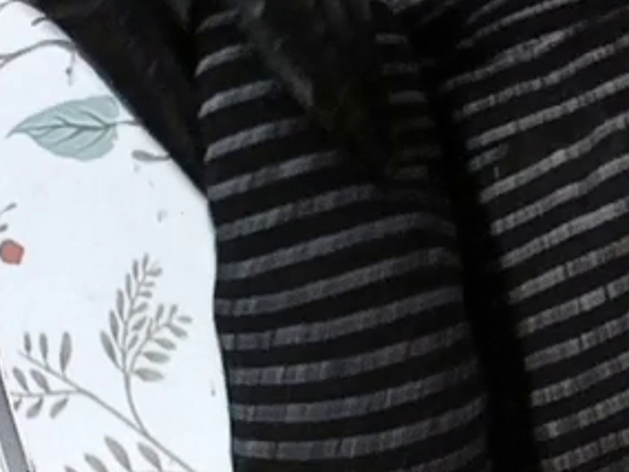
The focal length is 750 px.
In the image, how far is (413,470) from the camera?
0.090 m

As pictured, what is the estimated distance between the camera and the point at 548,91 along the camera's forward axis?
4.12 inches

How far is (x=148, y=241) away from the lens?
0.152 m

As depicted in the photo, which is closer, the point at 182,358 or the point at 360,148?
the point at 360,148

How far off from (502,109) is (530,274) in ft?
0.081

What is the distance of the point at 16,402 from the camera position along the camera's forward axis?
0.528 feet

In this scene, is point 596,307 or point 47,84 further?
point 47,84

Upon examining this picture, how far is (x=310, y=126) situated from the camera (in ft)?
0.297

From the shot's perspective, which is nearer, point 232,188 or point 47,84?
point 232,188

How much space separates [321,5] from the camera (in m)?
0.081

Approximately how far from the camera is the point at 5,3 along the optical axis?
0.586 feet

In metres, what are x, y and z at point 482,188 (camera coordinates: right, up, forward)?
(0.024, 0.007, 0.108)

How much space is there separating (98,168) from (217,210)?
0.073m

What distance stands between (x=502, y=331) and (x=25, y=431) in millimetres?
111

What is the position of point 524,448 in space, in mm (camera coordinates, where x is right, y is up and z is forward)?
(30, -31, 103)

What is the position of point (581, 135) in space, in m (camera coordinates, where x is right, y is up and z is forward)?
(0.038, 0.014, 0.102)

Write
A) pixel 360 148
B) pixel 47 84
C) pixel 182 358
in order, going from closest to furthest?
pixel 360 148 < pixel 182 358 < pixel 47 84

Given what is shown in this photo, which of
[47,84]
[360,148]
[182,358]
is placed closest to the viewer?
[360,148]

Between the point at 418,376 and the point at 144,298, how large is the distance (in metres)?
0.076

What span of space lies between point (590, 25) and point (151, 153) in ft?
0.302

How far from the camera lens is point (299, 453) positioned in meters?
0.095

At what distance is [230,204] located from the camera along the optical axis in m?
0.095

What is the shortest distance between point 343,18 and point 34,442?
12.3 cm
